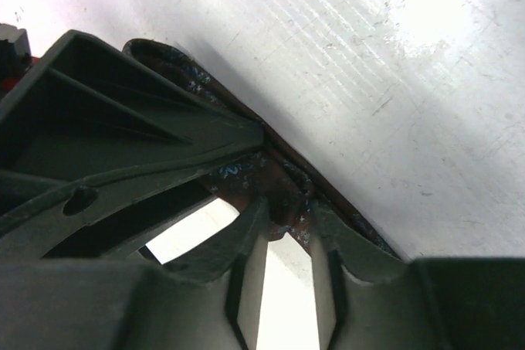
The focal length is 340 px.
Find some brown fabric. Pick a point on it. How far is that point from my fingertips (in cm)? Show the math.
Where the fingertips would meet: pixel (287, 205), depth ≈ 14.9 cm
Brown fabric: pixel (273, 174), depth ≈ 15.1 cm
Forward = object depth - fingertip depth = 15.1 - 14.9 = 0.2 cm
Right of the fingertips ≈ -0.6 cm
Down from the fingertips ≈ -1.4 cm
Distance = √(forward² + right² + down²) = √(0.2² + (-0.6)² + (-1.4)²) = 1.5 cm
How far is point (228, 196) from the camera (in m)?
0.157
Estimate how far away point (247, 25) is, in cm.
13.4
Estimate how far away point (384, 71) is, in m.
0.111
